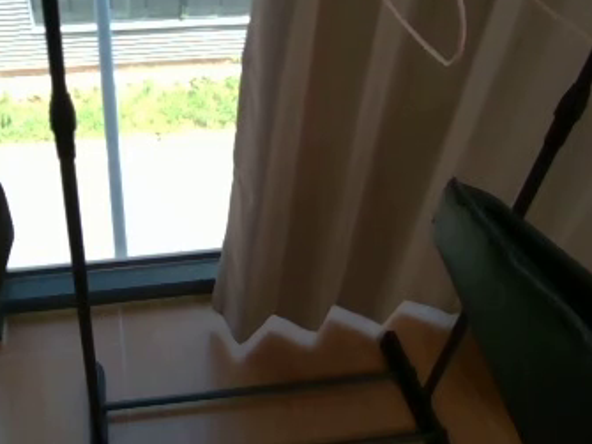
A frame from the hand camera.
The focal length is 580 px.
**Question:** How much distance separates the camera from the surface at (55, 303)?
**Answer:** Depth: 4.7 feet.

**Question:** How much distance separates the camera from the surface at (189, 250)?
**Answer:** Depth: 5.2 feet.

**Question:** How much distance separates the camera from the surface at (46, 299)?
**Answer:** Depth: 4.6 feet.

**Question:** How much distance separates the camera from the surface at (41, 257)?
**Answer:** Depth: 4.8 feet.

